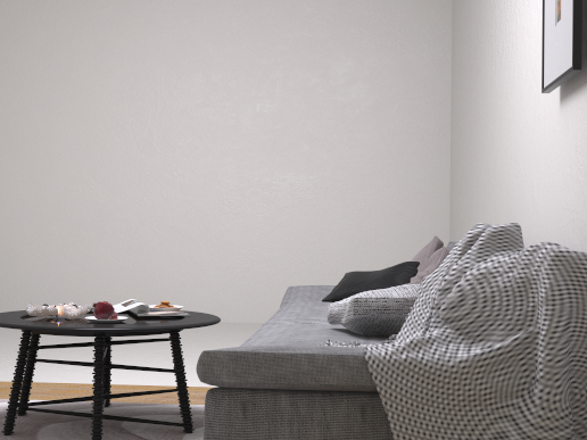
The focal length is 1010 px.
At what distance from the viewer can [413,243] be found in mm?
8725

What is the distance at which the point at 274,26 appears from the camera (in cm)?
883

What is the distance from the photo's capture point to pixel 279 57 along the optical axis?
8.82 meters

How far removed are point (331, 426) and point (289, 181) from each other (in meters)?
6.32

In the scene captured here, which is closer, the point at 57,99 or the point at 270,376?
the point at 270,376

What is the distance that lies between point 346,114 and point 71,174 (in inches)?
98.4

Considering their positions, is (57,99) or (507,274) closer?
(507,274)

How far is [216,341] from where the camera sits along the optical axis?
24.0 ft

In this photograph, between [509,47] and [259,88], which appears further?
[259,88]

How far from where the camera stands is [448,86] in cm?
872

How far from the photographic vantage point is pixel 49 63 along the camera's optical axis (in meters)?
8.96

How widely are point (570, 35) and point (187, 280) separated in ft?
19.4

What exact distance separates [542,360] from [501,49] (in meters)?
3.45

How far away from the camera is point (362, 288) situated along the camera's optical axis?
479 centimetres

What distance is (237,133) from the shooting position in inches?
348

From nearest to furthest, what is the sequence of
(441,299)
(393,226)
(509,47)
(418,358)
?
(418,358) < (441,299) < (509,47) < (393,226)

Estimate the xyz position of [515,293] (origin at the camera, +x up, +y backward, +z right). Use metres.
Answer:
(-0.19, -2.55, 0.56)

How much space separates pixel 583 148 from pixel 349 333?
1022 millimetres

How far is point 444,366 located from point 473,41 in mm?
4841

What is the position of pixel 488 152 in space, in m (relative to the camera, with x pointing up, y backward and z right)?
(0.40, -6.07, 1.17)

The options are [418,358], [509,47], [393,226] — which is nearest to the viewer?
[418,358]

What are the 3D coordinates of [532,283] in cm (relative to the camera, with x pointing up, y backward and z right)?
(-16, -254, 60)

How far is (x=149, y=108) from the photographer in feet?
29.2
